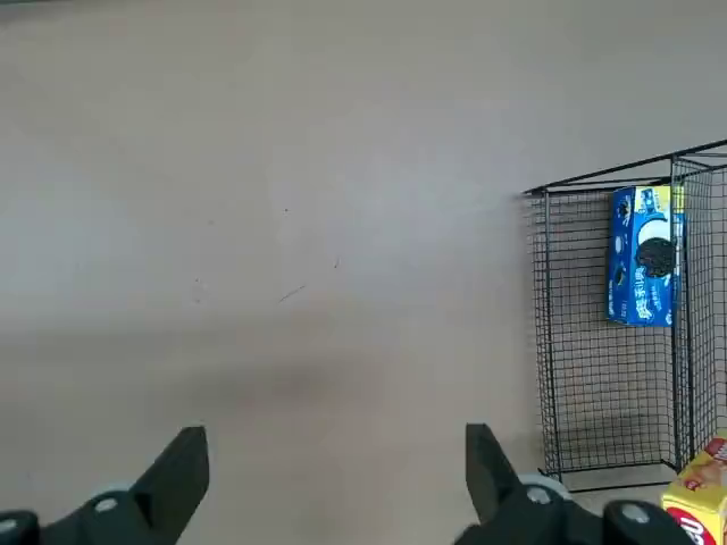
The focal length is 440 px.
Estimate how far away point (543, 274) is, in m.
0.607
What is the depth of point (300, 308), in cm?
60.6
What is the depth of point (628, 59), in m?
0.591
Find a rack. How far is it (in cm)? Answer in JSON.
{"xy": [549, 329], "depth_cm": 61.0}
